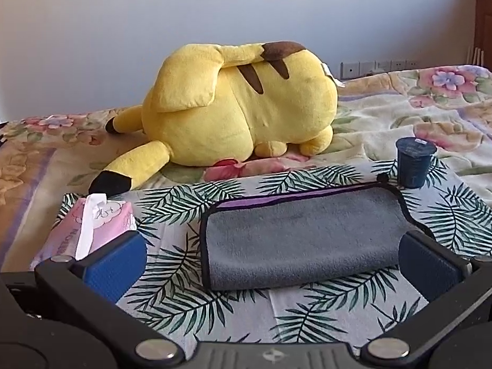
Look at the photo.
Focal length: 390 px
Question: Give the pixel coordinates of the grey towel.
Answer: x=304, y=237

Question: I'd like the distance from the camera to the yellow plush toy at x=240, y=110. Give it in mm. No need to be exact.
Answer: 729

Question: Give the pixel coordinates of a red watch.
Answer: Not in this picture.

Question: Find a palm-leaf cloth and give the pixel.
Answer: x=177, y=300

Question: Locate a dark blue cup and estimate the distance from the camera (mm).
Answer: x=414, y=163, 594 millimetres

